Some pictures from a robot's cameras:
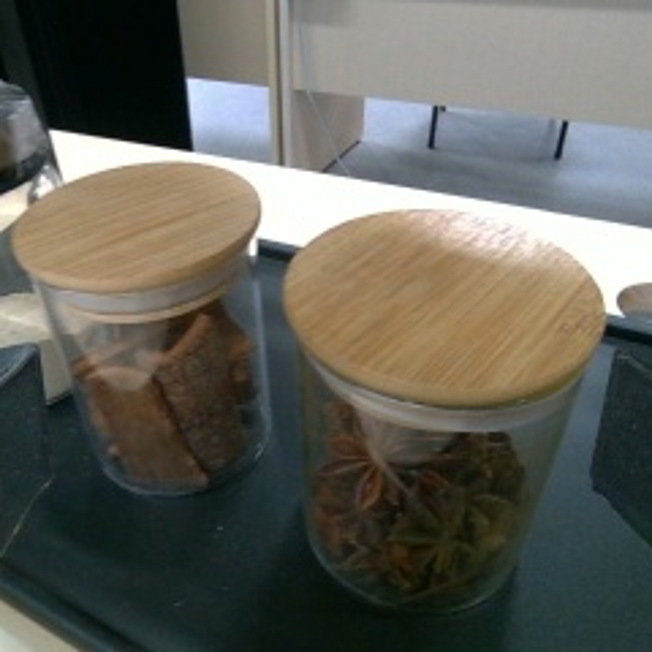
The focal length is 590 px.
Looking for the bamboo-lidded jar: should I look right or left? right
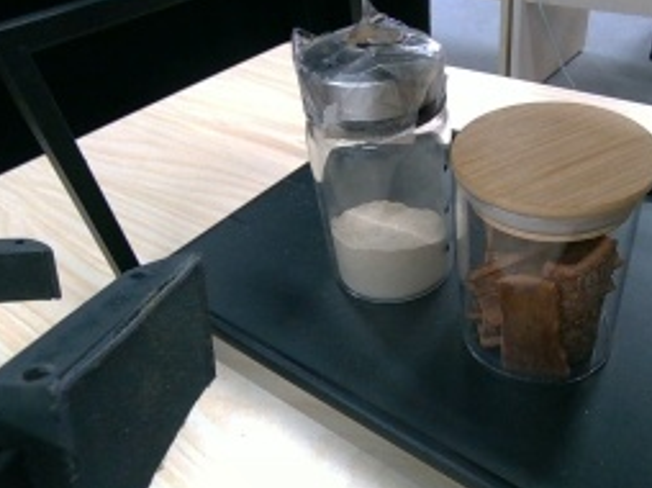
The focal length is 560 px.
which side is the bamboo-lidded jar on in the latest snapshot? right
